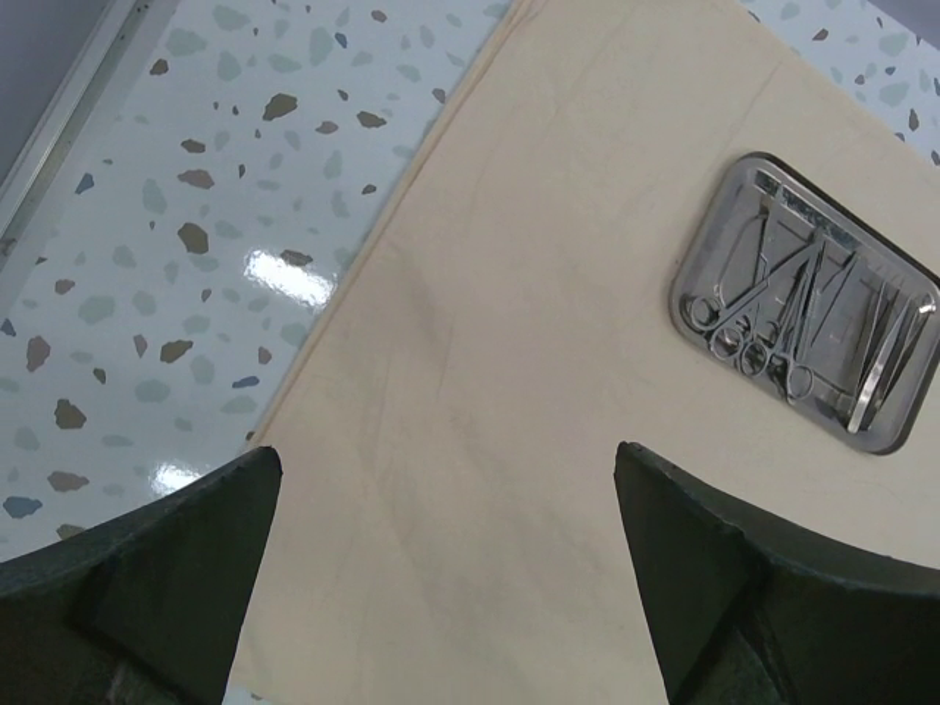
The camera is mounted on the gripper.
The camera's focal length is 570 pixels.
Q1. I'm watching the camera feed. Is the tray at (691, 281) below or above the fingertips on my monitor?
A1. above

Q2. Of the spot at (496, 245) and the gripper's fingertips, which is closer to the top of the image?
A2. the spot at (496, 245)

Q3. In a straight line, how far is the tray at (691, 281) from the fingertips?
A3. 0.342 metres

